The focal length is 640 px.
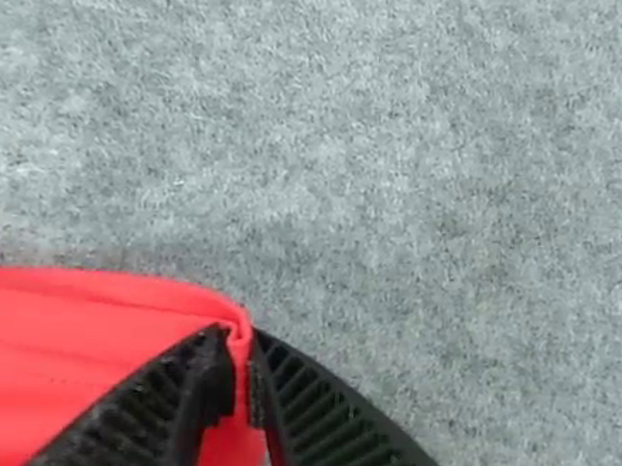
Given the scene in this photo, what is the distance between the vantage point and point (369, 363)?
0.558 ft

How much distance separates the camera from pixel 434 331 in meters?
0.176

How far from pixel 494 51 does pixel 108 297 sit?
135 mm

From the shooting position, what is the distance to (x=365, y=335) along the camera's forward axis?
6.75 inches

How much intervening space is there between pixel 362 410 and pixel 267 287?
67 mm

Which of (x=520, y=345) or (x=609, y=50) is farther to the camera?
(x=609, y=50)

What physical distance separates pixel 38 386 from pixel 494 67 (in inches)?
6.12

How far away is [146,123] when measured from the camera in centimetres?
17.0

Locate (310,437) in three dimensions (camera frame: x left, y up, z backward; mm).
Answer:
(0, -33, -101)

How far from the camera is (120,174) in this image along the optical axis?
0.542 feet

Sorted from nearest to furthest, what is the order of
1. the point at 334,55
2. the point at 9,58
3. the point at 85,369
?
the point at 85,369 → the point at 9,58 → the point at 334,55

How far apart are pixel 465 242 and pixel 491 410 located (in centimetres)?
4.7

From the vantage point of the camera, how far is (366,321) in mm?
172

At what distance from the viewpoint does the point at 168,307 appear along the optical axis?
0.150 metres

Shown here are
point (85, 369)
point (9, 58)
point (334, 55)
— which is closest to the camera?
point (85, 369)

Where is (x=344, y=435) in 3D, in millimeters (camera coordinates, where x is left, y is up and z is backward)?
(-5, -32, -101)

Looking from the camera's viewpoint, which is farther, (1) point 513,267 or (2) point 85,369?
(1) point 513,267

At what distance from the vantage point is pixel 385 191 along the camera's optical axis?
18.2cm

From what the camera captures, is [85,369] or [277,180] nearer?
[85,369]

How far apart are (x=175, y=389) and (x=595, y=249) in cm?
13.7

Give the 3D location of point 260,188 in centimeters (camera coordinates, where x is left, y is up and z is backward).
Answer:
(1.4, 1.2, -17.4)

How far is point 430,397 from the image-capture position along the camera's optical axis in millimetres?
172

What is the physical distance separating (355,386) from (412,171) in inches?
2.47
